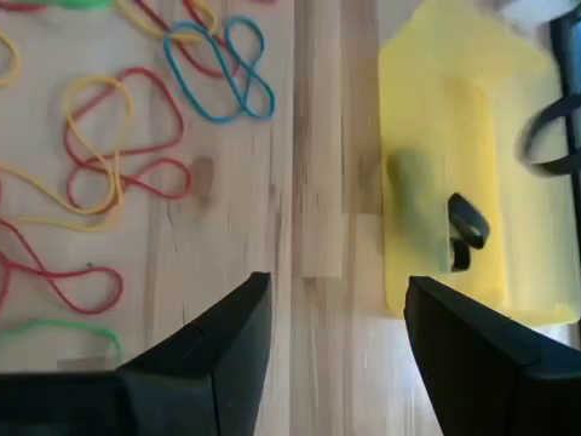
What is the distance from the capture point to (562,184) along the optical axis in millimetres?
364

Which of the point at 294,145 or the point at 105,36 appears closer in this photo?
the point at 105,36

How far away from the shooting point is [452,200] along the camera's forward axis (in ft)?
1.118

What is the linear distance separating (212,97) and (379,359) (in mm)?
222

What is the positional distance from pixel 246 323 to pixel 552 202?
39.3cm

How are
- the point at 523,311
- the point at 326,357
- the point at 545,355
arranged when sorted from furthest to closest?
1. the point at 523,311
2. the point at 326,357
3. the point at 545,355

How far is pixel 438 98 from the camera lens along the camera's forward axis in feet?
1.228

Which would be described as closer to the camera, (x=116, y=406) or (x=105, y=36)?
(x=116, y=406)

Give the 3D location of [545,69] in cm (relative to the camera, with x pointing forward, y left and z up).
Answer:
(37.3, -25.1, 14.6)

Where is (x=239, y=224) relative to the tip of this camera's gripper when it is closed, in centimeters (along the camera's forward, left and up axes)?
(14.2, 4.7, 1.5)

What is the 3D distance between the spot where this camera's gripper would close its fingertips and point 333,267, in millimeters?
178

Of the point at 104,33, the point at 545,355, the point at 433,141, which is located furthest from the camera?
the point at 433,141

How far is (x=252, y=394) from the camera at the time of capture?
82 millimetres

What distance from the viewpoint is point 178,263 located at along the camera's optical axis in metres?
0.227

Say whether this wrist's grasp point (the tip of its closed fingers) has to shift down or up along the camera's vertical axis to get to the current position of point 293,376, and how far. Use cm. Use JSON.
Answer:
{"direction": "down", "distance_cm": 8.4}

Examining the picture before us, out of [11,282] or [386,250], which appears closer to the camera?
[11,282]

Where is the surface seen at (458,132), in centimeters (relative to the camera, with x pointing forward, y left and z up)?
(38.4, -16.8, 8.5)

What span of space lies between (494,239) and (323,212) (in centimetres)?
21.3

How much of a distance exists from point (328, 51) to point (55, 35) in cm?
18.7

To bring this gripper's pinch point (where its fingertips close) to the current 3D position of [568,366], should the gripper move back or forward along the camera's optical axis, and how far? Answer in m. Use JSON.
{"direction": "back", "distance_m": 0.053}

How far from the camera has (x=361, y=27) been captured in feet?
1.092

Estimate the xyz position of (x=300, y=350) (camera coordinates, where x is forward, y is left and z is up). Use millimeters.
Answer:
(260, -7, -88)

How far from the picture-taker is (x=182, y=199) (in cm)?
23.4

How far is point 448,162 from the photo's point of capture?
14.53 inches

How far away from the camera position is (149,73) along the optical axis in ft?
0.762

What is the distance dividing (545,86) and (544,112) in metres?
0.027

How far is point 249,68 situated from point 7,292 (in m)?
0.188
